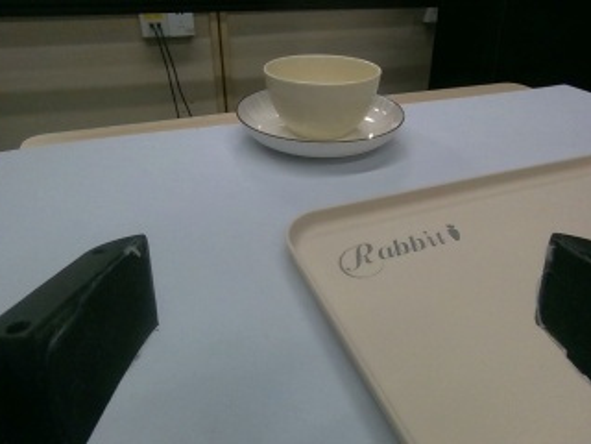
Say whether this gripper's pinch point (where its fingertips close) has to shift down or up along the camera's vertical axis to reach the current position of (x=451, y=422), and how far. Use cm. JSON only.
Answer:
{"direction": "down", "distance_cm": 8.3}

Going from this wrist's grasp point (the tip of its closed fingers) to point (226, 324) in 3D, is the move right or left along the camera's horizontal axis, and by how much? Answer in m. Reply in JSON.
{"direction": "left", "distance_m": 0.051}

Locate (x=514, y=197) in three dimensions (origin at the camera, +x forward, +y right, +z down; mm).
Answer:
(338, 188, -21)

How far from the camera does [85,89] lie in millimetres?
1324

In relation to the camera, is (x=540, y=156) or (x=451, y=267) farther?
(x=540, y=156)

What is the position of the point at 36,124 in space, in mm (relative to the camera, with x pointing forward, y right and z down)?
(1320, -853, -319)

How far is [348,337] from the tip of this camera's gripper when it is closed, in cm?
10.4

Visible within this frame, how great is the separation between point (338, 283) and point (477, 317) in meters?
0.082

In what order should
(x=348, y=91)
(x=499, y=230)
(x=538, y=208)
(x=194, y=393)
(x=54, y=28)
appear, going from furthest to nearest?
(x=54, y=28) > (x=348, y=91) > (x=538, y=208) > (x=499, y=230) > (x=194, y=393)

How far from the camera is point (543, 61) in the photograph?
1.038m

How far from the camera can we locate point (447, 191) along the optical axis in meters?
0.332

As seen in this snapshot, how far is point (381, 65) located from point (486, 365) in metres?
1.711

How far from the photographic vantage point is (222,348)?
20.9 centimetres

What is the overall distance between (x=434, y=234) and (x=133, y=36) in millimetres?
1336

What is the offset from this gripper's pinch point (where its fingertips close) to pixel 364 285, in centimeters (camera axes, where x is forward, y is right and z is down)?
(13.4, 3.0, 3.3)

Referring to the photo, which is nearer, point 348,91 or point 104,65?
point 348,91

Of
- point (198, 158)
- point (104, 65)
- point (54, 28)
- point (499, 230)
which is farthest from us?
point (104, 65)

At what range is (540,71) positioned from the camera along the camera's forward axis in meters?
1.055

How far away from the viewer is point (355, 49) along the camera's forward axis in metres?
1.635

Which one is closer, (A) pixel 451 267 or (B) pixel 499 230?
(A) pixel 451 267

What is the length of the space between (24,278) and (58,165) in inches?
6.45

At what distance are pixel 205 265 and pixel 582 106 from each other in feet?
1.926

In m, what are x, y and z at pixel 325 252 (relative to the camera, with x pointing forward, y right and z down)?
(0.271, 0.021, 0.021)

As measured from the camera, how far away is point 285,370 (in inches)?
7.83

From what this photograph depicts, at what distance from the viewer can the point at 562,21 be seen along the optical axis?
97.0 centimetres

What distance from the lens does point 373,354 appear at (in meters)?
0.204

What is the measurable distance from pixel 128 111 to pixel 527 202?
4.530 feet
